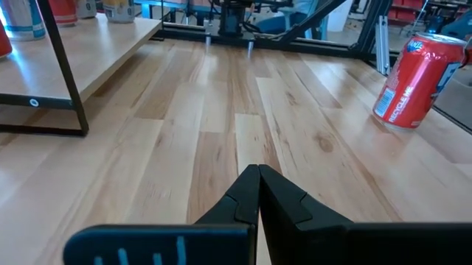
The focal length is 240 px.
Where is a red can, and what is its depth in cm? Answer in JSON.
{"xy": [430, 59], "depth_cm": 28.8}
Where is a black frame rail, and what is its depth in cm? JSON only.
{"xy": [25, 102], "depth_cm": 22.0}
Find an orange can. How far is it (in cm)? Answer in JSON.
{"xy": [63, 21], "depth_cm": 40.4}
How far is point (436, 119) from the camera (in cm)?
38.9
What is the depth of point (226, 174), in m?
0.230
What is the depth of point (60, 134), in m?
0.247
